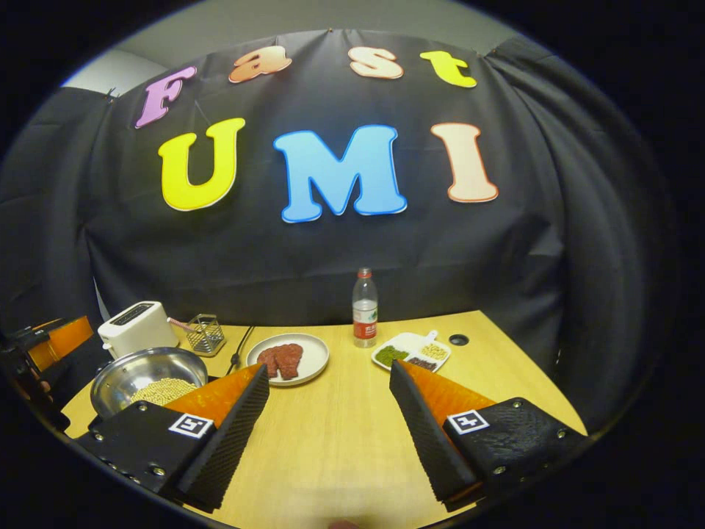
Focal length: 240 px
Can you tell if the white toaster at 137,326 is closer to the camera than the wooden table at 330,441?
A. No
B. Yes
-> A
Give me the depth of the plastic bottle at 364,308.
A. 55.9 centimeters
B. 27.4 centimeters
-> A
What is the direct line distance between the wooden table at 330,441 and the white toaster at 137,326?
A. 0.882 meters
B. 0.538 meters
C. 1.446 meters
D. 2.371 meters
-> B
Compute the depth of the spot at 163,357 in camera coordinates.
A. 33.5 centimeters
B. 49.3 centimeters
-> A
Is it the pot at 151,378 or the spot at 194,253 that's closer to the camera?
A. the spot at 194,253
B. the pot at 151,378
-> B
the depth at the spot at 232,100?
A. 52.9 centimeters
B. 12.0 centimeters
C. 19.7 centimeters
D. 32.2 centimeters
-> A
